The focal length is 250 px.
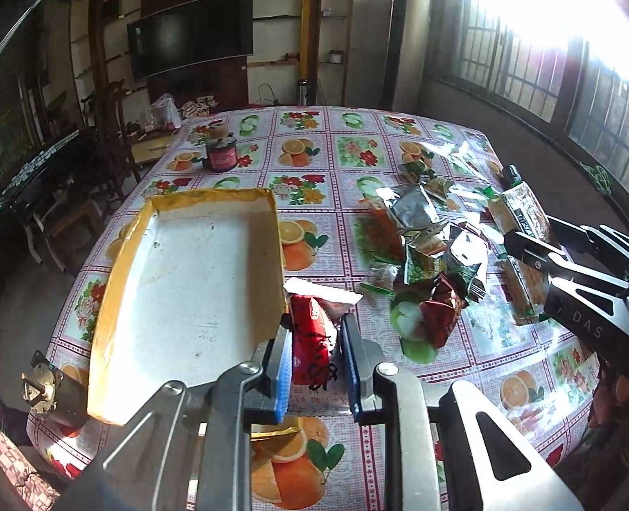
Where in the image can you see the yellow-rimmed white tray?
[274, 230]

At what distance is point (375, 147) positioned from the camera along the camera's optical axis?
0.470 meters

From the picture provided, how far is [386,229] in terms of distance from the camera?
32.1cm

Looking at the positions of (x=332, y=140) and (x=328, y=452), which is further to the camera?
(x=332, y=140)

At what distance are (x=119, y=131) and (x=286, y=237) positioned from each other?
1.920 meters

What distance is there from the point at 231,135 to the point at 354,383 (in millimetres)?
471

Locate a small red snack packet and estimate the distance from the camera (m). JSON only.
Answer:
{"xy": [313, 341], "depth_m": 0.100}

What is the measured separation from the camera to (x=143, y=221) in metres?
0.276

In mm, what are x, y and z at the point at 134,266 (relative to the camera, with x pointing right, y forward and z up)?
(-218, 248, -13)

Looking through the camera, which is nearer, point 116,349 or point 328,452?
point 328,452

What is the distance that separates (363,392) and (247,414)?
37mm

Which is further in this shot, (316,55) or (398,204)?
(316,55)

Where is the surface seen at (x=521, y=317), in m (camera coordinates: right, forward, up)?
(0.270, 0.239, -0.080)

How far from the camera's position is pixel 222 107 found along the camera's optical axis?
1.965 metres

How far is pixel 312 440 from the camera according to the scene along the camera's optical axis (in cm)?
16.3

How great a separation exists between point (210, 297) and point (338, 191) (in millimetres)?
250

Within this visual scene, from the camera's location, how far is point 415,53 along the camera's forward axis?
4.685 feet

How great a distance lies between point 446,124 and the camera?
1.818ft

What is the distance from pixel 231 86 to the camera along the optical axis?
1890 mm
